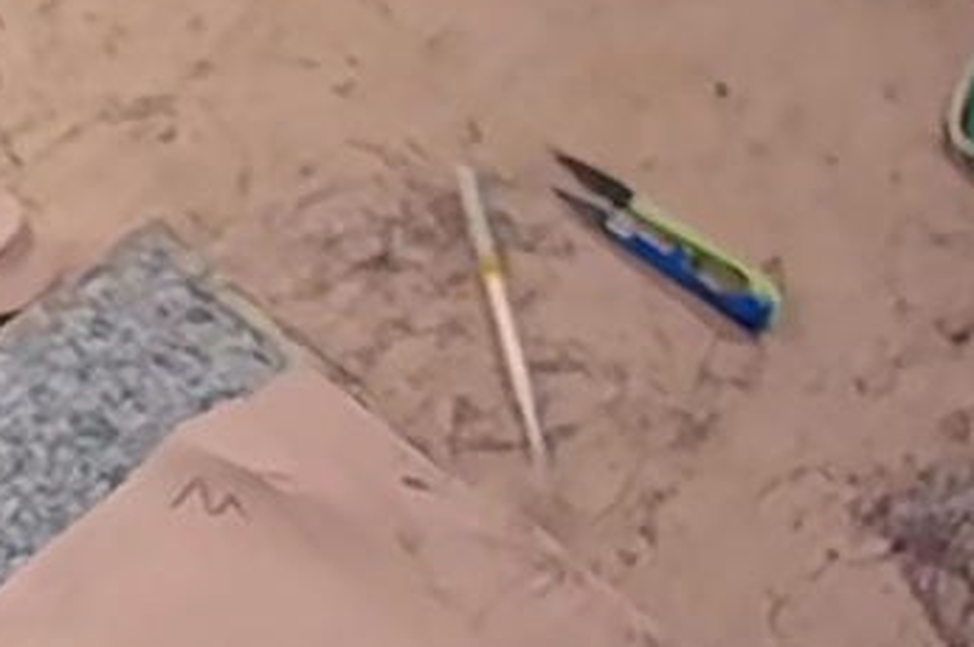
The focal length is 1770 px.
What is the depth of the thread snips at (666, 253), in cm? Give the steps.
Edges: (552, 154), (780, 306)
Real size parallel to the image plane ≈ 9.8 cm
Size in pixels = √((780 - 552)² + (306 - 154)²) = 274 px
Depth = focal length · real size / size in pixels = 1770 · 9.8 / 274 = 63.3 cm
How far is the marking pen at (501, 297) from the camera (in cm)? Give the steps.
Edges: (461, 163), (545, 469)
Real size parallel to the image plane ≈ 11.1 cm
Size in pixels = √((545 - 461)² + (469 - 163)²) = 317 px
Depth = focal length · real size / size in pixels = 1770 · 11.1 / 317 = 62.0 cm
